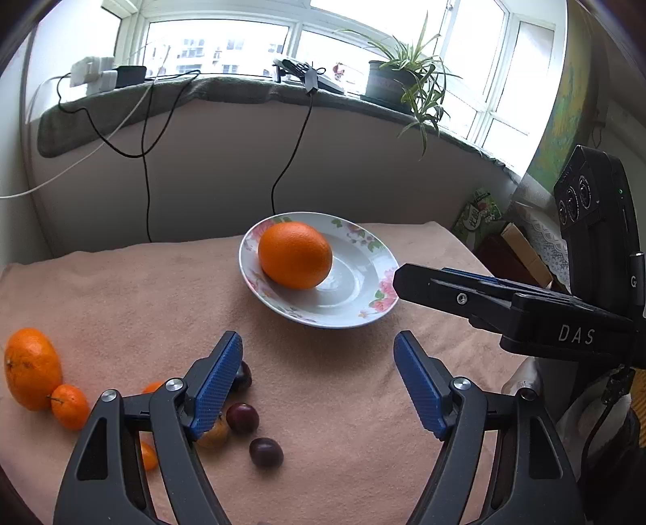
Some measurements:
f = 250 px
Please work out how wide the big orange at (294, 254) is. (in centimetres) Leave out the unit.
6.8
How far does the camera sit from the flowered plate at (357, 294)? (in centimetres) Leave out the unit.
26.8
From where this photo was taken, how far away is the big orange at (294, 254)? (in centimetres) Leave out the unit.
21.3
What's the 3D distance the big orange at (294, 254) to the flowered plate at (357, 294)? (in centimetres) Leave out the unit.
9.3
